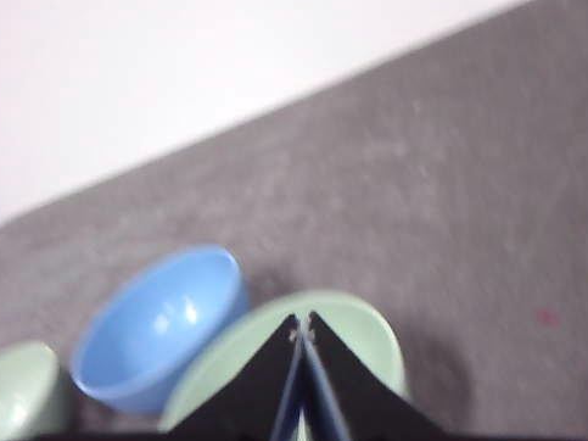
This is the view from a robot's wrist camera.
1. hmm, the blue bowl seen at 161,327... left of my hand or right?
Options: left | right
left
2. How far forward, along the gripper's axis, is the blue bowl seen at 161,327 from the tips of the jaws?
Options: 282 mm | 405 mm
282 mm
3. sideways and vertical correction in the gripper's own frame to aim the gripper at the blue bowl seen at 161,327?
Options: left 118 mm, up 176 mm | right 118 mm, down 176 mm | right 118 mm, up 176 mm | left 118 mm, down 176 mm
left 118 mm, down 176 mm
